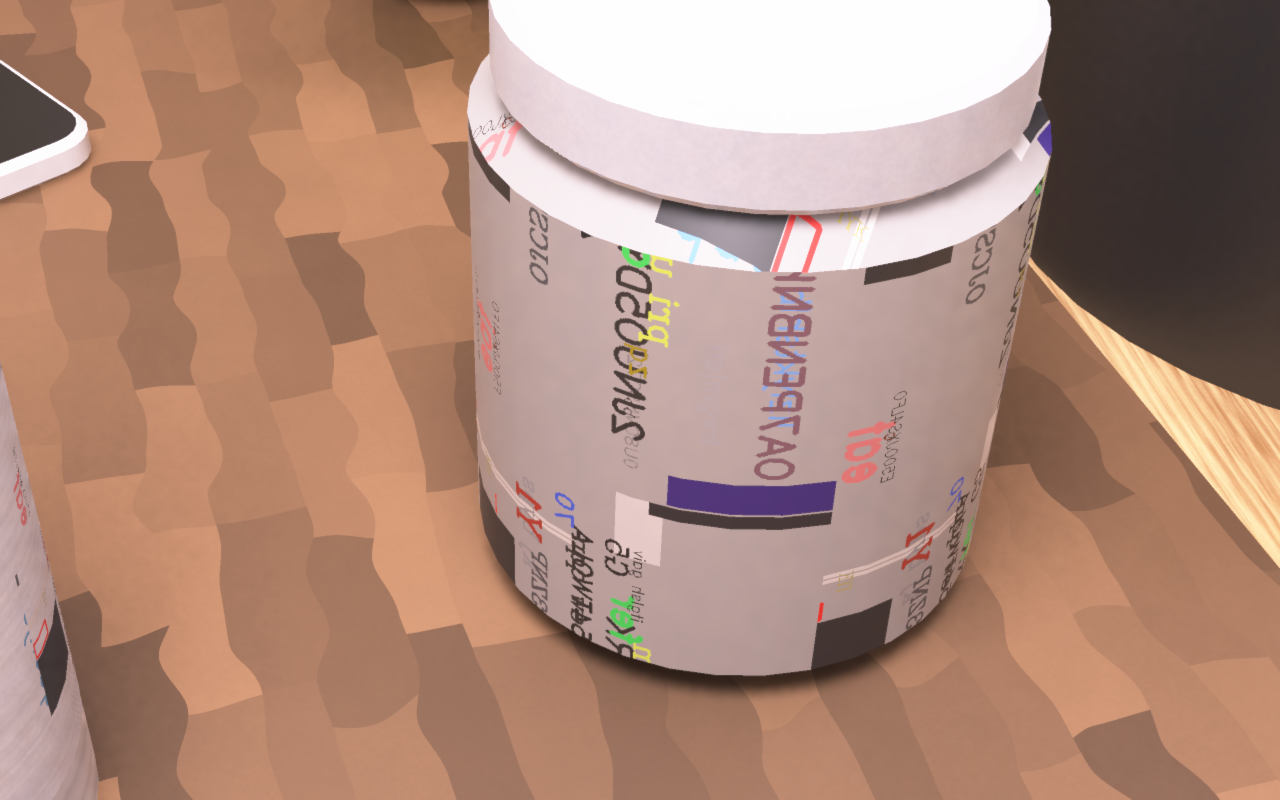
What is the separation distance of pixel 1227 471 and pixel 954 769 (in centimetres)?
9.1

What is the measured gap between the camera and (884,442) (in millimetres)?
247

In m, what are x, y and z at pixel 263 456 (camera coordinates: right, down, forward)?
(-0.066, 0.010, 0.316)

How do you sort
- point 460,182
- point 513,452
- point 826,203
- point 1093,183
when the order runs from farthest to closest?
point 460,182 → point 1093,183 → point 513,452 → point 826,203

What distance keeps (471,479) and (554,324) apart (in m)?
0.076

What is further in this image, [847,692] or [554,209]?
[847,692]

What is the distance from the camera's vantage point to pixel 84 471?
31.1cm

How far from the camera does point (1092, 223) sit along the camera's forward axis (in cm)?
34.9

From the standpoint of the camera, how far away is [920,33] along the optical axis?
0.763 ft

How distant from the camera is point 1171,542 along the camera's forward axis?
30.6cm

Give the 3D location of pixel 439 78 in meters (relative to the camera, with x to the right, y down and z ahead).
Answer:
(-0.047, -0.075, 0.422)

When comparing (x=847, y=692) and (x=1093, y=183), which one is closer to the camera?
(x=847, y=692)

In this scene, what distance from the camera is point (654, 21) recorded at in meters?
0.233

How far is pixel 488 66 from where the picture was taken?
258 millimetres

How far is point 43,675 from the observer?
9.05 inches

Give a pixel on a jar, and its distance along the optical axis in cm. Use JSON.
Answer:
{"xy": [747, 310], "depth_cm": 22.8}

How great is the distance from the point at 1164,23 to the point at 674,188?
133 mm

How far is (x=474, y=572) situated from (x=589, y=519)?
0.042 meters
